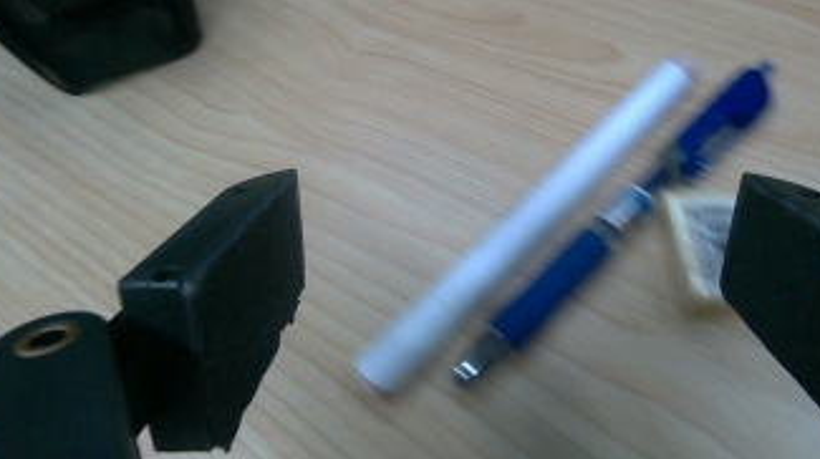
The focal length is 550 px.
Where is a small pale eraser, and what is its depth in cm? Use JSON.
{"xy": [697, 210], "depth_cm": 15.0}
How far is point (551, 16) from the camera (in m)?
0.221
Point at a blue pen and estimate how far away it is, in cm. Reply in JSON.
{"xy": [735, 109], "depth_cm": 17.3}
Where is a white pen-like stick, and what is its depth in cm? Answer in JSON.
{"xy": [394, 359], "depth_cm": 14.0}
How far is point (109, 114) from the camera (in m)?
0.209
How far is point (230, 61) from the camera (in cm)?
22.0
